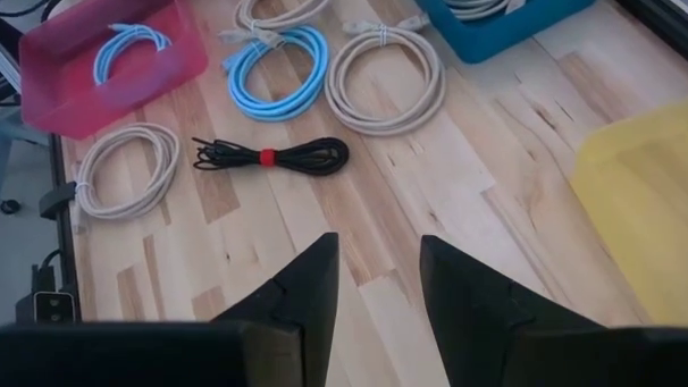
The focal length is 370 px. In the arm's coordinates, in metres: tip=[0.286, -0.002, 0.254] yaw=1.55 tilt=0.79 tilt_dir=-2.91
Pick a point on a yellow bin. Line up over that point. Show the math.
Yellow bin: at (642, 170)
Where the gripper would land: (424, 311)
Error right in the picture ~ 0.211 m
Error up in the picture ~ 0.122 m
Picture right, in the arm's axes = (cos(yaw), sin(yaw)) = (cos(1.55), sin(1.55)) = (0.021, 1.000)
Picture up, in the arm's axes = (-sin(yaw), cos(yaw)) = (-1.000, 0.021)
Move = error right * picture right + error up * picture up = 0.211 * (0.021, 1.000) + 0.122 * (-1.000, 0.021) = (-0.118, 0.214) m
Goal = tip + move = (0.286, -0.002) + (-0.118, 0.214) = (0.168, 0.212) m
Length of the move = sqrt((-0.118)**2 + 0.214**2) = 0.244 m
Already lined up (within 0.02 m)? 0.244 >= 0.02, so no
